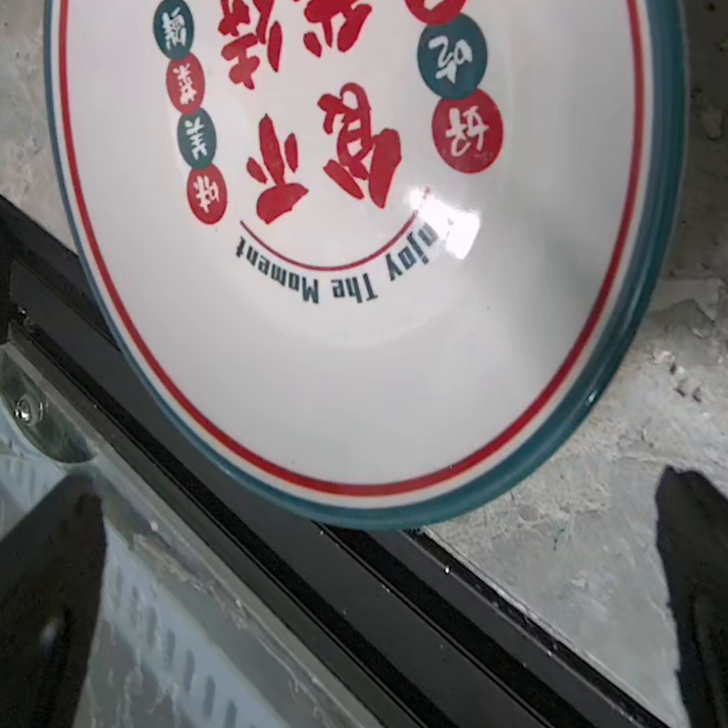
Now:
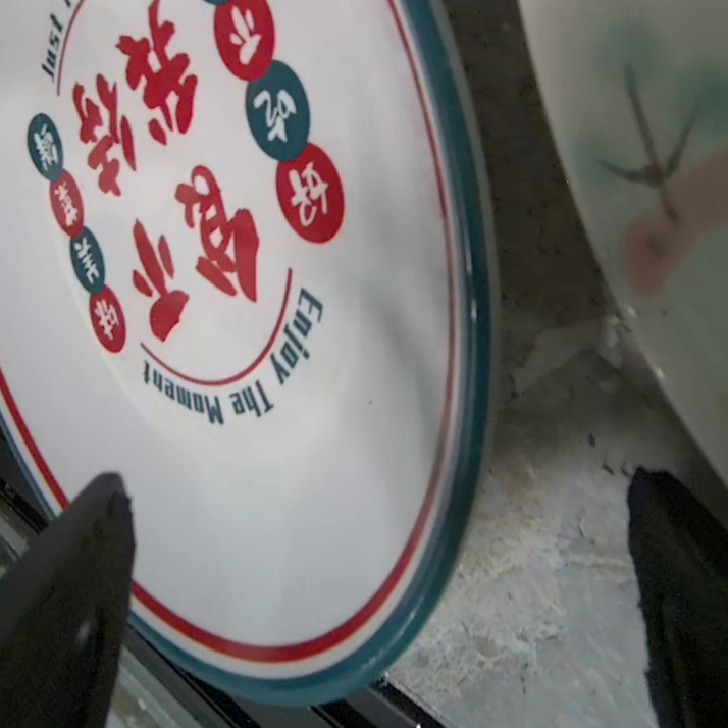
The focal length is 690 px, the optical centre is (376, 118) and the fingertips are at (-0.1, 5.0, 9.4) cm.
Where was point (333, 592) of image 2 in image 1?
[408, 454]
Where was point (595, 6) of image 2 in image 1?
out of view
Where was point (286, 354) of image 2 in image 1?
[403, 257]
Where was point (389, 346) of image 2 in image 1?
[520, 271]
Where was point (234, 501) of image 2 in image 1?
[315, 369]
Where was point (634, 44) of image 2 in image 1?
out of view
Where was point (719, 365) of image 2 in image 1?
out of view
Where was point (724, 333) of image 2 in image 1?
out of view
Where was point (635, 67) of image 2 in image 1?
out of view
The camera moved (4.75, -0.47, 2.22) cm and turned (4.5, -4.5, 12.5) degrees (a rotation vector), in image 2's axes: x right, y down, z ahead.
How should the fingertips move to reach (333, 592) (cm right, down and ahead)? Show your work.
Match in image 1: (408, 454)
Lens distortion: small
Without the rotation = (408, 454) rotated by (-4.5, 4.5, -12.5) degrees = (547, 506)
Shift in x = 547 - 333 = 214 px
Pixels from centre = 547 - 376 = 171 px
Depth = (focal length * move right - pixels from centre * move ahead) / shift = (690 * 4.75 - 171 * 2.22) / 214 = (3277.5 - 379.62) / 214 = 2897.88 / 214 = 13.5 cm
Right of the camera ≈ -0.9 cm
Down from the camera ≈ 8.7 cm
From the fingertips = (right, down, depth) - fingertips = (-0.9, 8.7, 13.5) - (-0.1, 5.0, 9.4) = (-0.8, 3.7, 4.1) cm
Between the fingers? no
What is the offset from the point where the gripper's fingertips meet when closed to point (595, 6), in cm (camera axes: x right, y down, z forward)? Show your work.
Match in image 1: out of view, so can't triangulate
Depth by eye ≈ 7.9 cm
Right of the camera = (x - centre x) * depth / focal length = (595 - 376) * 7.9 / 690 = 2.5 cm
Down from the camera = (y - centre y) * depth / focal length = (6 - 118) * 7.9 / 690 = -1.3 cm
From the fingertips = (right, down, depth) - fingertips = (2.5, -1.3, 7.9) - (-0.1, 5.0, 9.4) = (2.6, -6.3, -1.5) cm
Between the fingers? no
